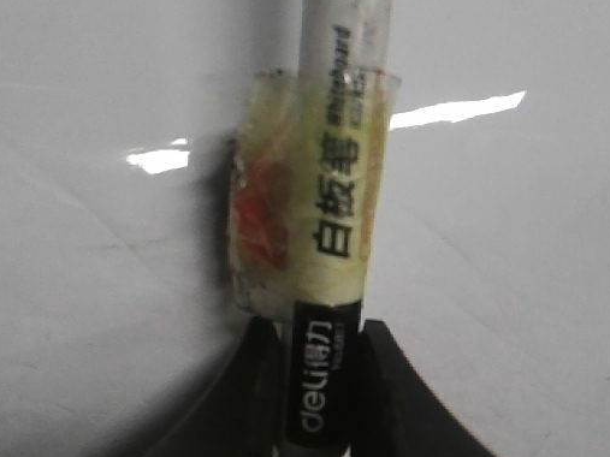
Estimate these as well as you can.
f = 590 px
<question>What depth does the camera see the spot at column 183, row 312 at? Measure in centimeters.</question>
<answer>12.0 cm</answer>
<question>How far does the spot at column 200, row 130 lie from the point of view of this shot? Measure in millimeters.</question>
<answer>115 mm</answer>
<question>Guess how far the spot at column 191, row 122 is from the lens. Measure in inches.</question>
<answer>4.5 in</answer>
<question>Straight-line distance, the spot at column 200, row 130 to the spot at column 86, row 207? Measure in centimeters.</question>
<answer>2.5 cm</answer>
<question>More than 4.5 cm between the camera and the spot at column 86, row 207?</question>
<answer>Yes</answer>
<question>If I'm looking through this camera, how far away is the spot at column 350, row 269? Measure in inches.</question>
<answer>3.9 in</answer>
